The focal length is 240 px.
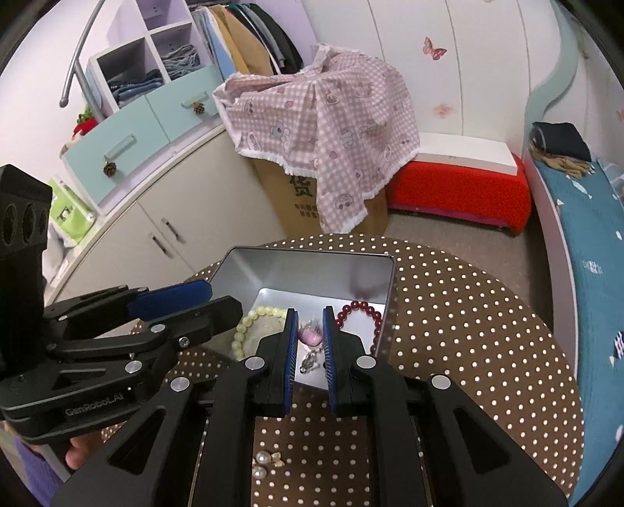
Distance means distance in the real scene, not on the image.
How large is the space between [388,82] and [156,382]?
1.189 meters

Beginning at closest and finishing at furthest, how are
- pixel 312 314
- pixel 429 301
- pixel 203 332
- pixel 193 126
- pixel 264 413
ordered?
pixel 264 413 → pixel 203 332 → pixel 429 301 → pixel 312 314 → pixel 193 126

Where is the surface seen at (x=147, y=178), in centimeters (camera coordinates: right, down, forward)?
(-57.9, -29.0, 69.5)

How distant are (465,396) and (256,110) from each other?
909 millimetres

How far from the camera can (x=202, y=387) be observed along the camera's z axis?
0.070m

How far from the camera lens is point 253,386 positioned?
70 millimetres

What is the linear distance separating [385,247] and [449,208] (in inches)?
41.66

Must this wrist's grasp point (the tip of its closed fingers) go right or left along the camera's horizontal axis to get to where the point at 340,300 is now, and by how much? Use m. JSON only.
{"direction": "right", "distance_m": 0.029}

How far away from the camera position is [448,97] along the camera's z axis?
89.5 cm

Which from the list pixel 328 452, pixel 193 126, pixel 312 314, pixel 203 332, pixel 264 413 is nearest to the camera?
pixel 264 413

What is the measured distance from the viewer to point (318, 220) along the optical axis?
106.5cm

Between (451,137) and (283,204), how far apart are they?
3.204 feet

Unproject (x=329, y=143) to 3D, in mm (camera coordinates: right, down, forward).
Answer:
(66, -341, 653)

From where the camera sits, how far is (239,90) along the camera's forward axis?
77.1cm

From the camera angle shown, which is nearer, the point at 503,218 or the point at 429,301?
the point at 429,301

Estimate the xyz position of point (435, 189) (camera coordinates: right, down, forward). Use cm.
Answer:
(62.6, -33.9, 102.3)

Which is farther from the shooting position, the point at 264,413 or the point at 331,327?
the point at 331,327

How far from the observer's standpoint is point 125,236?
0.617 meters

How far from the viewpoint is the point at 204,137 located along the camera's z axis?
798 millimetres

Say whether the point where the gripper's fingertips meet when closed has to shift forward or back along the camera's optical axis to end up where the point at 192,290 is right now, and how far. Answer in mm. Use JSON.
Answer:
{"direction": "forward", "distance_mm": 20}

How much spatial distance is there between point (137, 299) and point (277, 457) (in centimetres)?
15.2

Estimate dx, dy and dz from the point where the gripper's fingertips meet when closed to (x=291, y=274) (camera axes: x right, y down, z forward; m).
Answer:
(-0.016, -0.023, 0.083)

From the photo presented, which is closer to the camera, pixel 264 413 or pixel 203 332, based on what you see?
pixel 264 413

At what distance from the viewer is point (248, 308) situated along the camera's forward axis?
0.788 feet

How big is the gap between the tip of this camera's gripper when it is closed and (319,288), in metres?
0.088

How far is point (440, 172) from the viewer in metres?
0.942

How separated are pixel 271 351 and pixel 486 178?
1.167 metres
